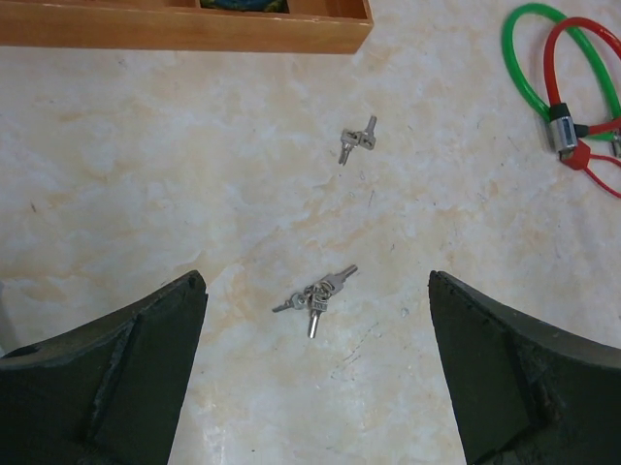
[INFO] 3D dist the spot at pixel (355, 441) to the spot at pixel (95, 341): 0.311 m
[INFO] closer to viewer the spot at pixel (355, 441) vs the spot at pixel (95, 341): The spot at pixel (95, 341)
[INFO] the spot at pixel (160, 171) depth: 0.328 m
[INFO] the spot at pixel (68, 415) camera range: 0.069 m
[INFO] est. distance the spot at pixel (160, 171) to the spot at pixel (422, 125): 0.289 m
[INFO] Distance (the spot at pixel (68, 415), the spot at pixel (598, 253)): 0.589 m
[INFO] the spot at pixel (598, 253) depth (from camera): 0.488 m
